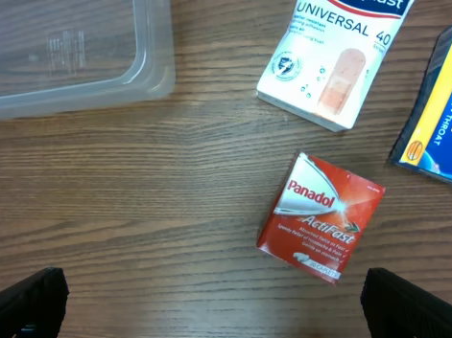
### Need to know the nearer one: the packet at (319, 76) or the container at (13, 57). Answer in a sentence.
It looks like the packet is nearer.

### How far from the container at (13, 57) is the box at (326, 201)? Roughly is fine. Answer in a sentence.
The distance is about 34 cm.

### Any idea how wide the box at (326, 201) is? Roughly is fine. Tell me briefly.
7 cm wide.

